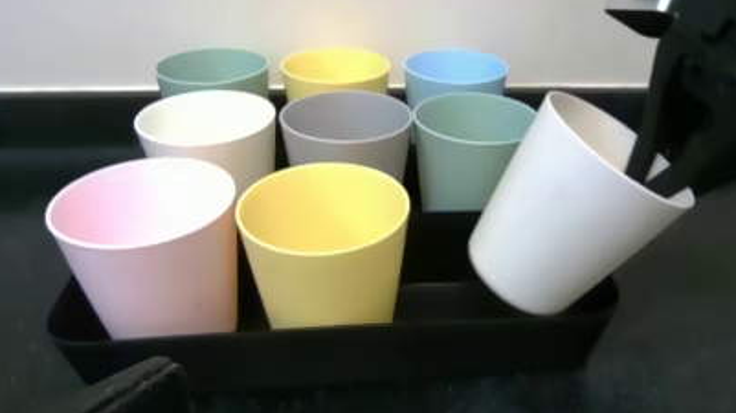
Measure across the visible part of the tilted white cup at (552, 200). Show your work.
Physical span ≈ 6.4 cm
Edge pixels: (512, 159), (617, 267)
Apparent span = √((617 − 512)² + (267 − 159)²) = 151 px
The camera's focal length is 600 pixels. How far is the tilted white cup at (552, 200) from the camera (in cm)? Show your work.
Depth = focal length × physical span / apparent span = 600 × 6.4 / 151 = 25.4 cm
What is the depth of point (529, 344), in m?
0.278
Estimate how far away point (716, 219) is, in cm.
43.4
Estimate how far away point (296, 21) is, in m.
0.451
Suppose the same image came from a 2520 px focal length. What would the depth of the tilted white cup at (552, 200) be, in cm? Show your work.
Depth = focal length × physical span / apparent span = 2520 × 6.4 / 151 = 106.8 cm
